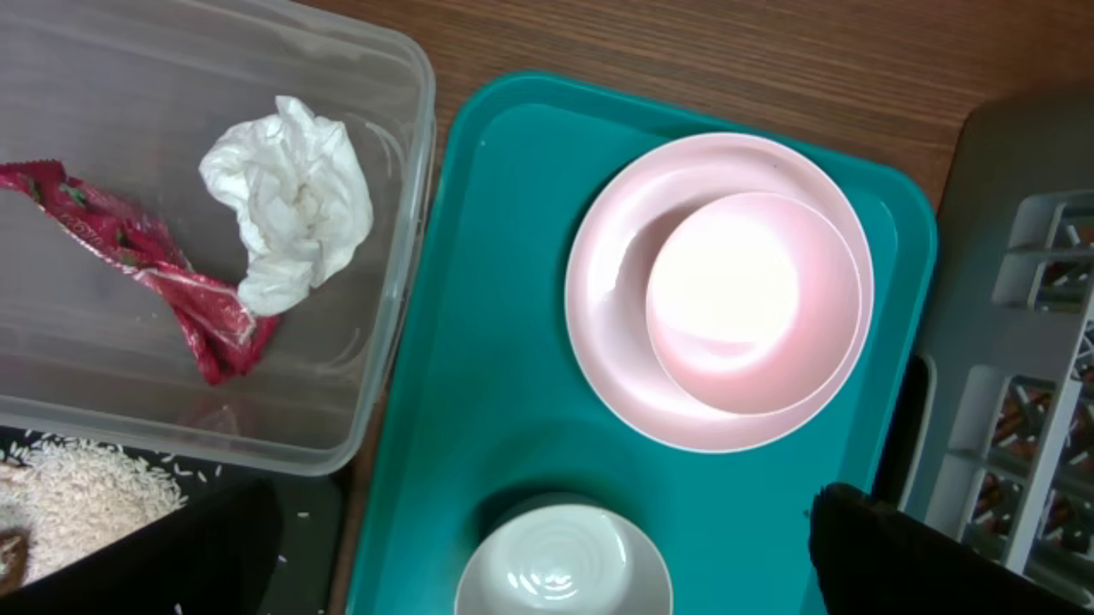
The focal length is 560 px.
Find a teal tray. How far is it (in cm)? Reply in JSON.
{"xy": [503, 433], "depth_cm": 33.8}
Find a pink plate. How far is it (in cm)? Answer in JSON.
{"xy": [715, 164], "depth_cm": 32.1}
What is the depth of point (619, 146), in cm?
33.1
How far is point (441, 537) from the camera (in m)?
0.339
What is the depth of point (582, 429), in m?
0.342
